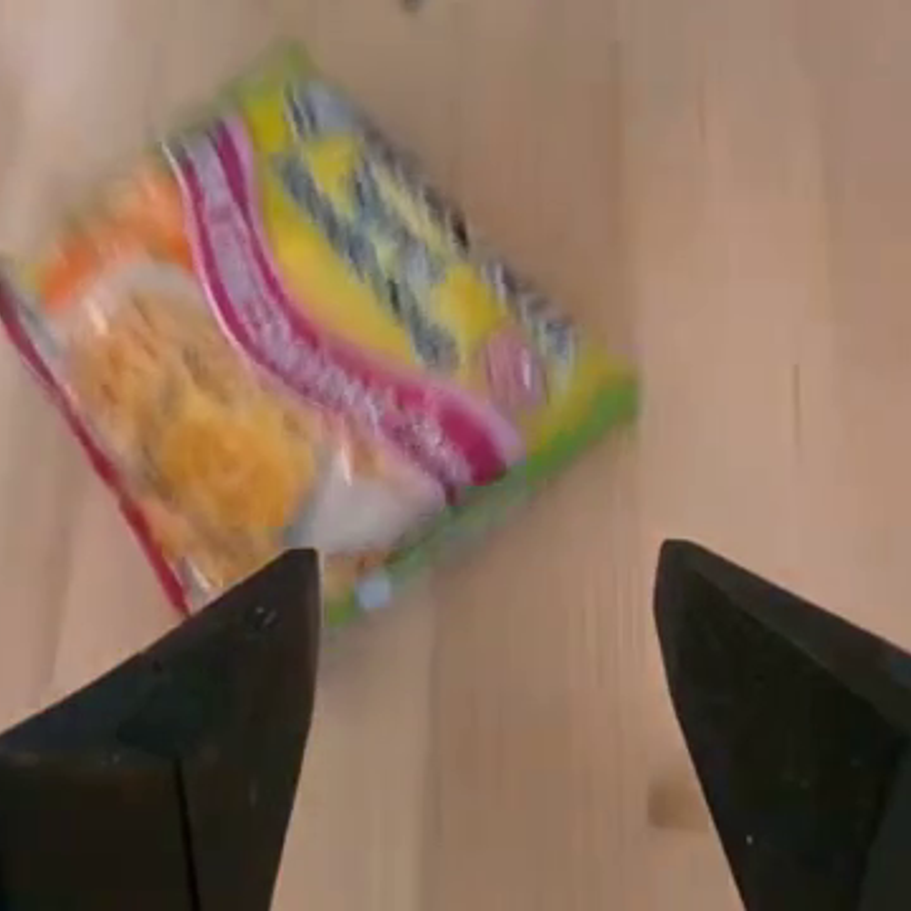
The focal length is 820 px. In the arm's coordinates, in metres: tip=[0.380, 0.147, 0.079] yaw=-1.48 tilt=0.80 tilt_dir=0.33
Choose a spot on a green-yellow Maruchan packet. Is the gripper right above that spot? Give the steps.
Green-yellow Maruchan packet: pixel (330, 388)
Where the gripper would land: (538, 680)
Gap right in the picture ≈ -0.038 m
Gap up in the picture ≈ 0.058 m
Picture right, in the arm's axes = (cos(yaw), sin(yaw)) = (cos(-1.48), sin(-1.48)) = (0.091, -0.996)
Picture up, in the arm's axes = (-sin(yaw), cos(yaw)) = (0.996, 0.091)
Move = gap right × picture right + gap up × picture up = -0.038 × (0.091, -0.996) + 0.058 × (0.996, 0.091) = (0.054, 0.043) m
New position = tip + move = (0.380, 0.147) + (0.054, 0.043) = (0.434, 0.190) m
Distance to move = √(0.054² + 0.043²) = 0.069 m
Lined up (within 0.02 m)? 0.069 ≥ 0.02, so no
